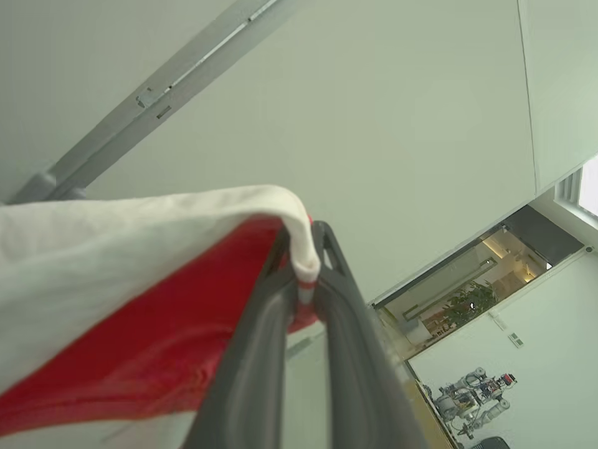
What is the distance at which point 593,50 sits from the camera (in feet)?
2.521

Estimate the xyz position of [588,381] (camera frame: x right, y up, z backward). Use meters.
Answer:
(2.569, -1.401, -2.636)

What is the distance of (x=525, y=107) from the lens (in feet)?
2.683

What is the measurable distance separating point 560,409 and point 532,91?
324.6 cm

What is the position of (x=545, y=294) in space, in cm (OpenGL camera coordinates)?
(242.9, -69.1, -298.2)

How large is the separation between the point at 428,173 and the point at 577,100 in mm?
502

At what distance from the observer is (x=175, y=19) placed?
1.584ft

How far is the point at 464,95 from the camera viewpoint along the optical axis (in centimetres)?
74.0

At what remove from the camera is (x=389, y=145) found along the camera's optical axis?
77.4cm

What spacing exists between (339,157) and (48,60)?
0.598m

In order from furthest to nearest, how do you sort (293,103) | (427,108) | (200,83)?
(427,108), (293,103), (200,83)

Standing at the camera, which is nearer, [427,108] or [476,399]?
[427,108]

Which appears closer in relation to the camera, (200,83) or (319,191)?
(200,83)

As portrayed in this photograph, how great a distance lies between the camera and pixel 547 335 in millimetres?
2805

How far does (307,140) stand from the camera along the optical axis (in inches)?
27.60

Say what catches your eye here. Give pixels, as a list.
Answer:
- garment (52, 280)

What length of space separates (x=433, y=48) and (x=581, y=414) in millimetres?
3576

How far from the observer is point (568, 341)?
274.2cm
